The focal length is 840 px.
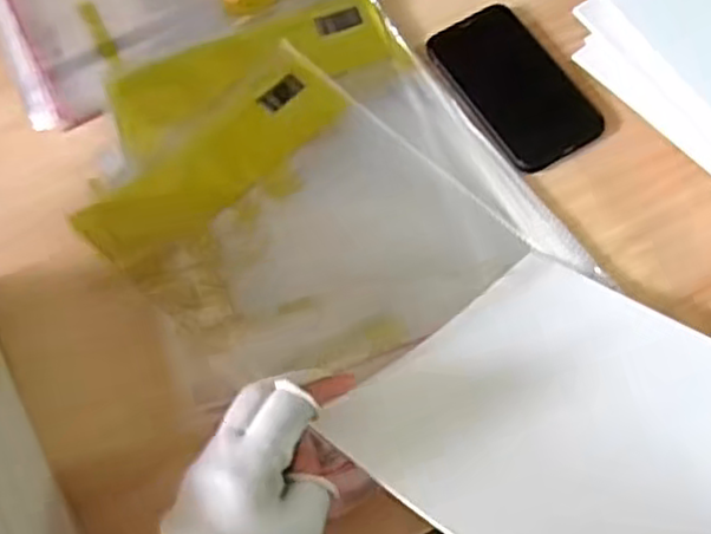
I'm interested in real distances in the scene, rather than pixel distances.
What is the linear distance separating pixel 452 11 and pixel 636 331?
322 millimetres

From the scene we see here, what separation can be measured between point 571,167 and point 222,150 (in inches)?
10.22

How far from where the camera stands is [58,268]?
64.3 cm

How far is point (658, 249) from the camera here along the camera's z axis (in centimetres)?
56.2

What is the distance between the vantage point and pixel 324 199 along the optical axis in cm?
62.6

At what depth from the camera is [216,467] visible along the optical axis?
0.408m

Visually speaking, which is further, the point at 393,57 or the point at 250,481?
the point at 393,57

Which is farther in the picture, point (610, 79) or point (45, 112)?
point (45, 112)

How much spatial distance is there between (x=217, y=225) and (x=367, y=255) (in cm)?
11.0

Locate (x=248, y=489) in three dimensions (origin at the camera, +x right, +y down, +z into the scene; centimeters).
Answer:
(-5.0, 10.7, 40.6)

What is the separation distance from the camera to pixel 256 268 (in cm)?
60.9

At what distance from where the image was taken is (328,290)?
23.35 inches

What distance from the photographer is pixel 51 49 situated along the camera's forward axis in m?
0.722

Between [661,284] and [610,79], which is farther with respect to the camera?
[610,79]

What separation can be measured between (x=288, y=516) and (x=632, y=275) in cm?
28.8

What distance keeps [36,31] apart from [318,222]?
29.2cm

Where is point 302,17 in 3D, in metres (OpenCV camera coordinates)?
(-0.037, -0.196, 0.702)

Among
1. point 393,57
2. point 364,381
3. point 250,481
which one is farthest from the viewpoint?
point 393,57

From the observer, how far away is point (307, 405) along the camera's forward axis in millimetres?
426

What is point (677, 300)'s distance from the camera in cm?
53.9

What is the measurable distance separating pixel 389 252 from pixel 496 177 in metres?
0.095

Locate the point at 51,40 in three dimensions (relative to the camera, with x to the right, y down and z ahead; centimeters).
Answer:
(-23.1, -17.4, 72.5)

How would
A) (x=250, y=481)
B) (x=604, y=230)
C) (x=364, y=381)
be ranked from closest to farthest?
(x=250, y=481)
(x=364, y=381)
(x=604, y=230)
